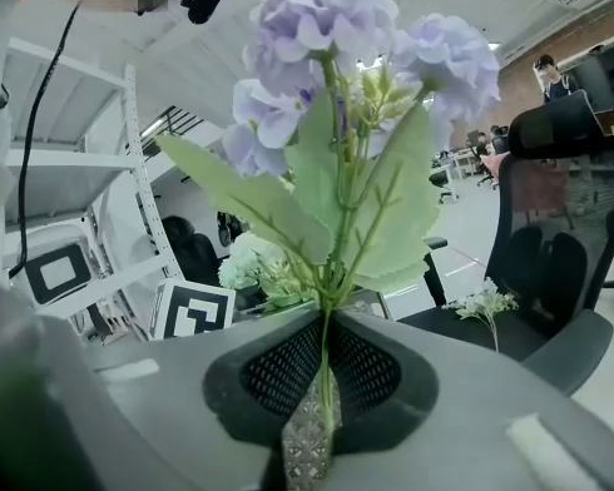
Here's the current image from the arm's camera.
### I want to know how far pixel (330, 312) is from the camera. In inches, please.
4.0

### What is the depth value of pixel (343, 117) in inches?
3.1

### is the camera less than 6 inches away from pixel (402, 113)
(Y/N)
Y

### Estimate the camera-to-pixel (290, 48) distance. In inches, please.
2.6

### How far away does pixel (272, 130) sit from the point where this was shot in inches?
3.6

